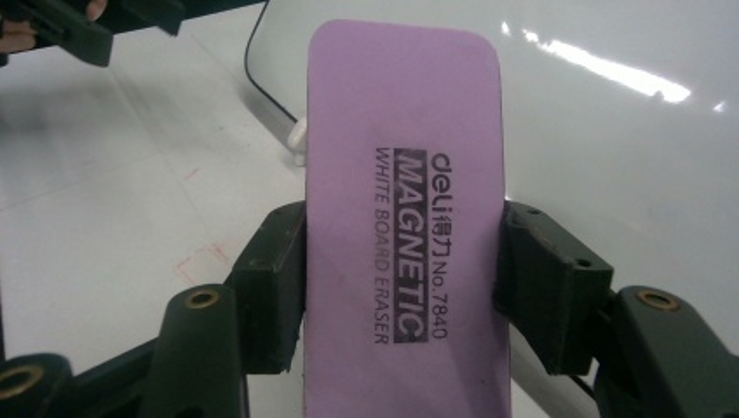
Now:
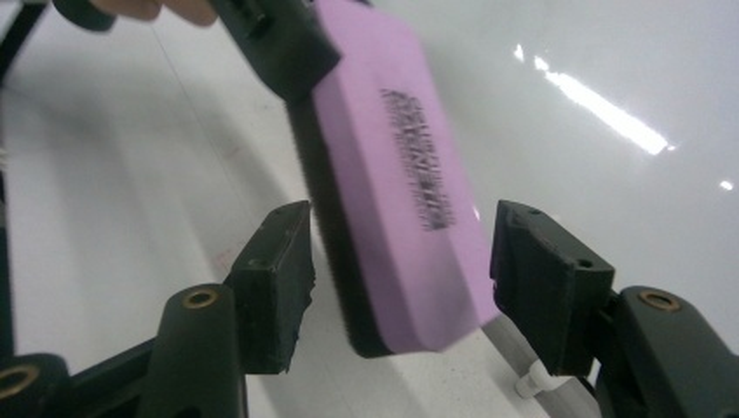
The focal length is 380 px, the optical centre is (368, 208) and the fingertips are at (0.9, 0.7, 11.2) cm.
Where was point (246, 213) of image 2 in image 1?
[205, 225]
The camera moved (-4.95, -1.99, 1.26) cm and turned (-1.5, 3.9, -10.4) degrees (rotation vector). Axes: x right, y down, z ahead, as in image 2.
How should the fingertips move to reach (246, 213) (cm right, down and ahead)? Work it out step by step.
Same point in image 1: (205, 225)
Lens distortion: small
Corrected for the turn = (205, 225) rotated by (1.5, -3.9, 10.4) degrees = (174, 182)
Shift in x = 174 - 246 = -72 px
Pixels from centre = 174 - 368 = -194 px
Depth = (focal length * move right - pixels from centre * move ahead) / shift = (380 * (-4.95) - (-194) * 1.26) / (-72) = (-1881 - (-244.44)) / (-72) = -1636.56 / (-72) = 22.7 cm
Right of the camera = (x - centre x) * depth / focal length = (246 - 368) * 22.7 / 380 = -7.3 cm
Down from the camera = (y - centre y) * depth / focal length = (213 - 208) * 22.7 / 380 = 0.3 cm
From the fingertips = (right, down, depth) - fingertips = (-7.3, 0.3, 22.7) - (0.9, 0.7, 11.2) = (-8.2, -0.4, 11.5) cm
Between the fingers? no
